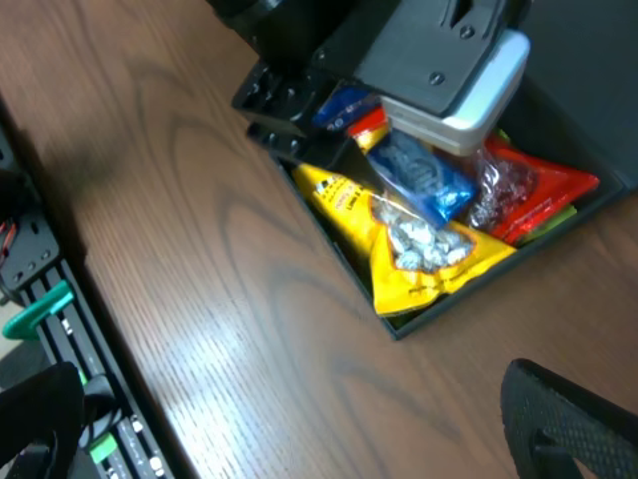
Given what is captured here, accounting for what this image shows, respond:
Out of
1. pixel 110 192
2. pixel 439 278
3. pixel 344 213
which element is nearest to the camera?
pixel 439 278

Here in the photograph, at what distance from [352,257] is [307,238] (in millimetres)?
66

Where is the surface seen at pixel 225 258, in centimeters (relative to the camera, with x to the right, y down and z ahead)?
(-9.1, 1.9, 41.2)

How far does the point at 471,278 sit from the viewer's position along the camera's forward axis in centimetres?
30.6

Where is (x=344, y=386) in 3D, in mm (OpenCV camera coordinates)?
(21, 124, 366)

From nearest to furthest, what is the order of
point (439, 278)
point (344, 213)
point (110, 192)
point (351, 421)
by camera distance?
1. point (439, 278)
2. point (344, 213)
3. point (351, 421)
4. point (110, 192)

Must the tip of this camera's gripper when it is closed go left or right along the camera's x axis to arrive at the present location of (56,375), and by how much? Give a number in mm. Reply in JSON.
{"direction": "left", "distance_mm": 46}

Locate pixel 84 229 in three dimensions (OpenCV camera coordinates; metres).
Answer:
(-0.254, -0.011, 0.447)

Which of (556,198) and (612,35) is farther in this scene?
(612,35)

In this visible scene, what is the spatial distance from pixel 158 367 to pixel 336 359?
16.9cm

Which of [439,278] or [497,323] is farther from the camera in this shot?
[497,323]

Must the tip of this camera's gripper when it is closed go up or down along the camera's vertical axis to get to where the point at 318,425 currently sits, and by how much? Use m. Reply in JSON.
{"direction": "down", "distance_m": 0.121}

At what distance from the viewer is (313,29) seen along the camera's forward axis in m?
0.186

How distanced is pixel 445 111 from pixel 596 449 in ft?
0.416

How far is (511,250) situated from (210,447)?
293mm

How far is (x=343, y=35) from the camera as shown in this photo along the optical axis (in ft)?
0.621

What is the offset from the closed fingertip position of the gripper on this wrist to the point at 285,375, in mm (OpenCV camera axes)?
(-22, 85, 281)

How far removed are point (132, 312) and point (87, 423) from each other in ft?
0.347

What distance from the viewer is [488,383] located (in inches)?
13.75

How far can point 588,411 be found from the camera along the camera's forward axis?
7.1 centimetres

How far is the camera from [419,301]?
30.2 cm

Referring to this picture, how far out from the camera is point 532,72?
12.94 inches

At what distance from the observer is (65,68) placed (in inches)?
20.08

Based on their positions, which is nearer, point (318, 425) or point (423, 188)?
point (423, 188)

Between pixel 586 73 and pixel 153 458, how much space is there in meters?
0.466

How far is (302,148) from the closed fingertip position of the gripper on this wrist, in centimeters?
14.8

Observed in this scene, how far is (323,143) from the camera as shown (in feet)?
0.706
